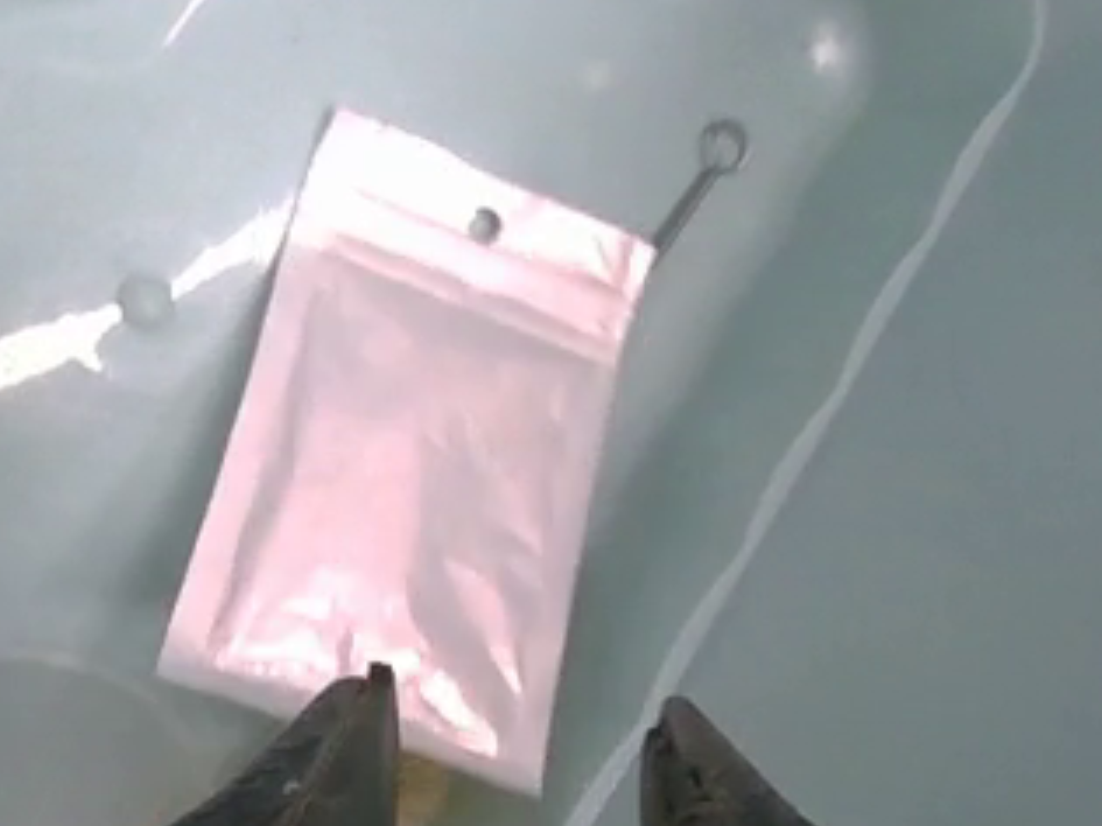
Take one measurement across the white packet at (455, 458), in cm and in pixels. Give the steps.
Physical size ~ 5.5 cm
Opposite edges: (245, 395), (590, 499)
Size in pixels = sqrt((590 - 245)**2 + (499 - 395)**2) = 360 px
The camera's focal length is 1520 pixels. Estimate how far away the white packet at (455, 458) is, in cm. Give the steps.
Distance = focal length * physical size / size in pixels = 1520 * 5.5 / 360 = 23.2 cm
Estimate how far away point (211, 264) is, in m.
0.233
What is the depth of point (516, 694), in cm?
22.3
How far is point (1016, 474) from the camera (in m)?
0.206
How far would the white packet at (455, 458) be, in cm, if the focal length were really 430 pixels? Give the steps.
Distance = focal length * physical size / size in pixels = 430 * 5.5 / 360 = 6.6 cm
